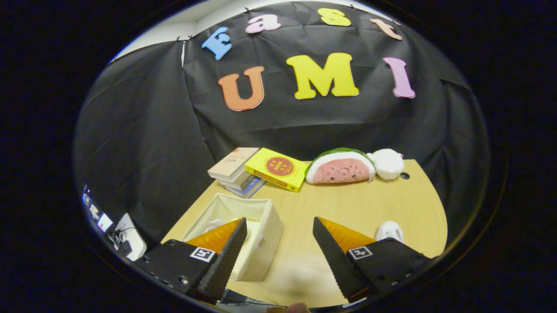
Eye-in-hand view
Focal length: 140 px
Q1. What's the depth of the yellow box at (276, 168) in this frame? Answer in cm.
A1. 60.3

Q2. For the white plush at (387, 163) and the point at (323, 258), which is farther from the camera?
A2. white plush at (387, 163)

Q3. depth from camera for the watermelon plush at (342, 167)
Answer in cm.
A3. 51.1

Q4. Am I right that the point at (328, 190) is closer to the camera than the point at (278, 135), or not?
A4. Yes.

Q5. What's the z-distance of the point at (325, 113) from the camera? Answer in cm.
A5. 69.0

